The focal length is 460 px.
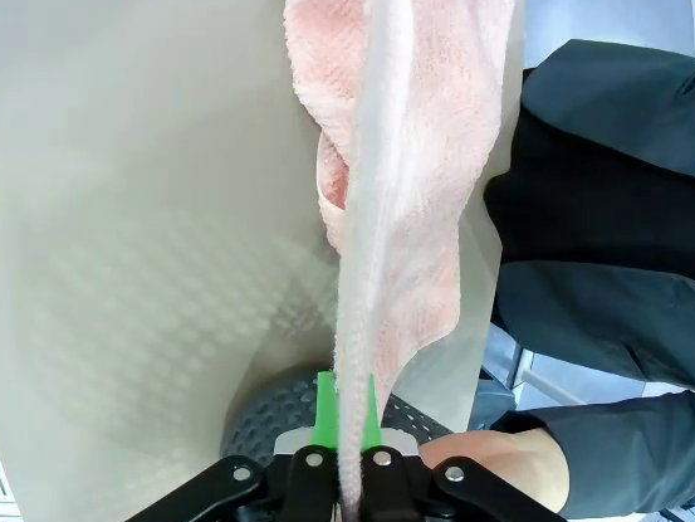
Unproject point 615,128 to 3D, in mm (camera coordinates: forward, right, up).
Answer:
(405, 279, 139)

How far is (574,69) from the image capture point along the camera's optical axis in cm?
46.7

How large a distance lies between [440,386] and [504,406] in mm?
961

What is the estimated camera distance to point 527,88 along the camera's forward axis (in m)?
0.513

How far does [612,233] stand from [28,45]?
0.566 meters

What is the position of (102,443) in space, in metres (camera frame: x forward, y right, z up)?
(0.392, -0.249, -0.185)

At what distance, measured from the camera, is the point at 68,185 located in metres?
0.332

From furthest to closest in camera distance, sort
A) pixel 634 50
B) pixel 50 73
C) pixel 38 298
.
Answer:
pixel 634 50 → pixel 38 298 → pixel 50 73

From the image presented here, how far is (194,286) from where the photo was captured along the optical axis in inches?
15.80

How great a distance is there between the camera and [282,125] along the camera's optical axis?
1.320ft

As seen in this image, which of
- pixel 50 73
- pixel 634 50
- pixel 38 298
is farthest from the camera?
pixel 634 50

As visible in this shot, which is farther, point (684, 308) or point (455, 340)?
point (455, 340)

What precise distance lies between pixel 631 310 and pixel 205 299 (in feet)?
1.369

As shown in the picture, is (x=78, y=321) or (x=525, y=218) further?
(x=525, y=218)

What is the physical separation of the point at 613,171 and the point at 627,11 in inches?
88.74

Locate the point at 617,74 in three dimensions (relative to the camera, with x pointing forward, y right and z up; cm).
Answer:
(42.0, 30.4, 21.0)

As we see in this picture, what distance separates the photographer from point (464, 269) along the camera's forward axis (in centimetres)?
53.4

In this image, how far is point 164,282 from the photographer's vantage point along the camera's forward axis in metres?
0.388

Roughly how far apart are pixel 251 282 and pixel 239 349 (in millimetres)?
69

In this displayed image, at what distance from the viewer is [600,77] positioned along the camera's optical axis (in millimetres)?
437

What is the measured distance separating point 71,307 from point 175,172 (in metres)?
0.154

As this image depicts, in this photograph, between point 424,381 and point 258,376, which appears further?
point 424,381

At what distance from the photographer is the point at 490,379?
4.819ft
